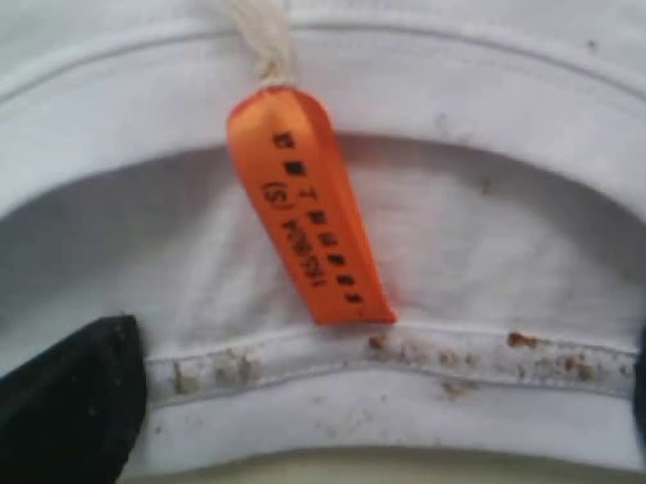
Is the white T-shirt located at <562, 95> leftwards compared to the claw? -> no
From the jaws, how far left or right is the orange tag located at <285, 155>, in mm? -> Probably 17 millimetres left.
